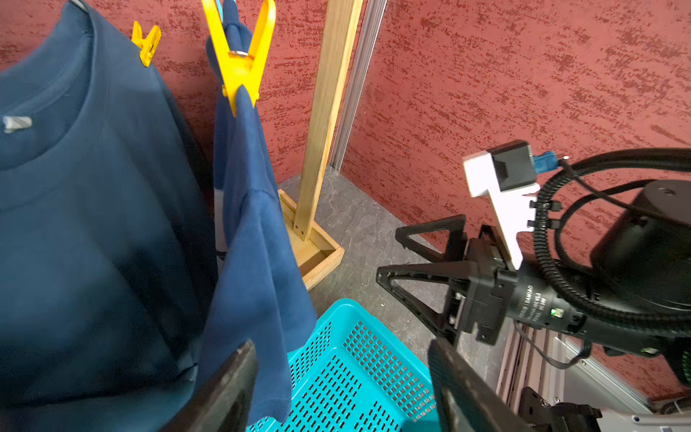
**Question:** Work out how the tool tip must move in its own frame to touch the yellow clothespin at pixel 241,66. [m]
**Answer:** 0.048 m left, 0.095 m up and 0.069 m forward

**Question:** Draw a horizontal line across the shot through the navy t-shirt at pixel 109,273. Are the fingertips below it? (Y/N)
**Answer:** Y

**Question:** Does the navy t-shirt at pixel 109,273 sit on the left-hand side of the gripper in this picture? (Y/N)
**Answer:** Y

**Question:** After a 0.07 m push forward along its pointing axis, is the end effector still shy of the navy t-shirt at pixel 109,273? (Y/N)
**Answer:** Y

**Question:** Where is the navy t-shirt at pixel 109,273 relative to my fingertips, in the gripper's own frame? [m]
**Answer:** 0.197 m left, 0.046 m down and 0.099 m forward

